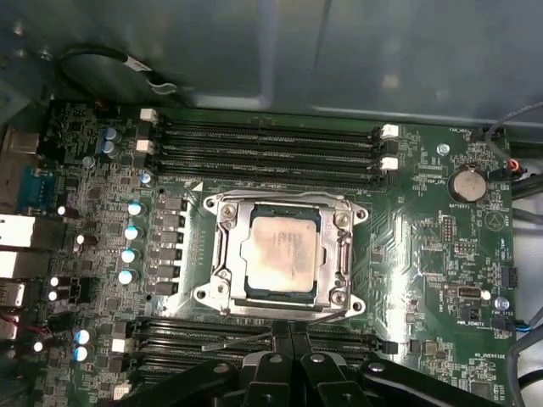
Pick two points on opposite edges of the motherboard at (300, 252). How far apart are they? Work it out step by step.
Real size ≈ 28.6 cm
Opposite edges: (50, 254), (512, 251)
Size in pixels = √((512 - 50)² + (254 - 251)²) = 462 px
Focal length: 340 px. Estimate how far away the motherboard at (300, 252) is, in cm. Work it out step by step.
Distance = focal length · real size / size in pixels = 340 · 28.6 / 462 = 21.0 cm
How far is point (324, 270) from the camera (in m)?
0.197
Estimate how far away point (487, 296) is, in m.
0.190
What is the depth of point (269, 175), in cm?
21.0
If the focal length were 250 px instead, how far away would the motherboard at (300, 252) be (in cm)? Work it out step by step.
Distance = focal length · real size / size in pixels = 250 · 28.6 / 462 = 15.5 cm
